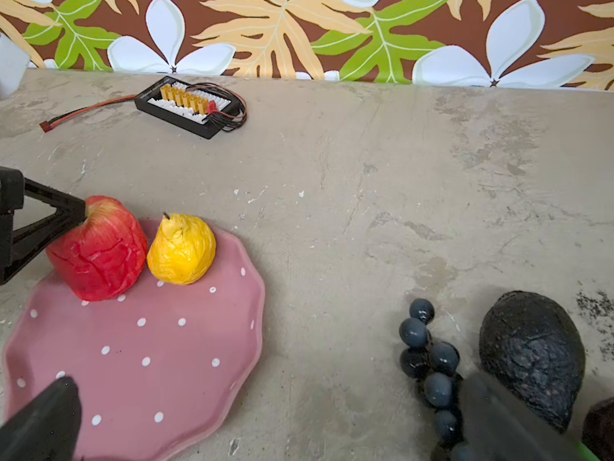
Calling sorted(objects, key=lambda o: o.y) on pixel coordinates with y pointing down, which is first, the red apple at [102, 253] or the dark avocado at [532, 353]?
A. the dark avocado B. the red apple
B. the red apple

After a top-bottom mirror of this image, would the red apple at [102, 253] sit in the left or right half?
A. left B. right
A. left

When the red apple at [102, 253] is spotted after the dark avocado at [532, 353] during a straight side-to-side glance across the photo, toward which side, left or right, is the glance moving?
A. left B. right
A. left

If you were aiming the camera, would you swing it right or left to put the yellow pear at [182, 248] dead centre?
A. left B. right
A. left

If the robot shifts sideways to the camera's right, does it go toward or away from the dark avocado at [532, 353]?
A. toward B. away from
A. toward

